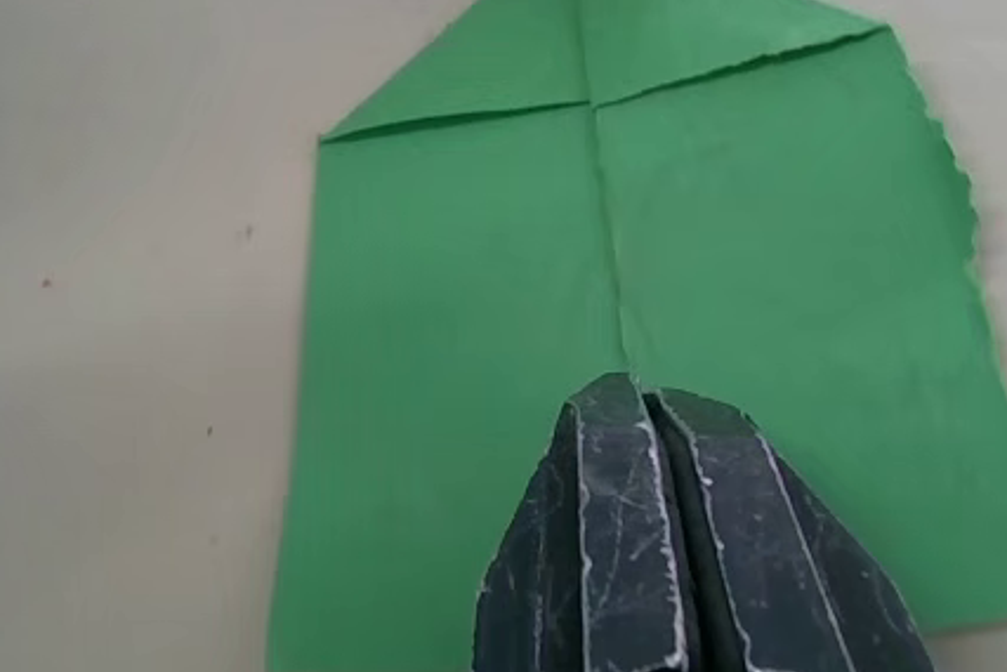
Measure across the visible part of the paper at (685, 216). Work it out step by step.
True size ≈ 8.1 cm
Edges: (312, 251), (969, 190)
Size in the image = sqrt((969 - 312)^2 + (251 - 190)^2) = 660 px
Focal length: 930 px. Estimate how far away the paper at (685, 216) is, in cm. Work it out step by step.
Distance = focal length * true size / size in the image = 930 * 8.1 / 660 = 11.4 cm
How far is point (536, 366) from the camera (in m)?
0.106
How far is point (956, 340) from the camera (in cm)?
9.7
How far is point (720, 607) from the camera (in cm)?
6.3
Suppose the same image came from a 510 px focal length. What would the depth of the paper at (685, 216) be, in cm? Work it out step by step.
Distance = focal length * true size / size in the image = 510 * 8.1 / 660 = 6.3 cm
